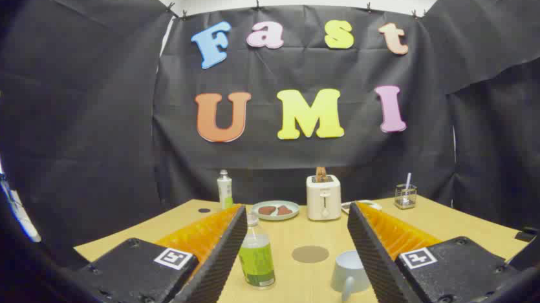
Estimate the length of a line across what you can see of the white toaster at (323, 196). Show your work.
Physical span ~ 12.0 cm
Endpoints: (306, 198), (340, 196)
Span in pixels = sqrt((340 - 306)**2 + (198 - 196)**2) = 34 px
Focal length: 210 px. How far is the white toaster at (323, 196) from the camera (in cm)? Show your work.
Distance from the camera = focal length * physical span / span in pixels = 210 * 12.0 / 34 = 74.1 cm
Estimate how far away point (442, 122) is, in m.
1.07
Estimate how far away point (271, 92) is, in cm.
108.3
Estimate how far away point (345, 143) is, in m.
1.04
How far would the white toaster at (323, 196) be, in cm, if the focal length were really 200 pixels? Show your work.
Distance from the camera = focal length * physical span / span in pixels = 200 * 12.0 / 34 = 70.6 cm
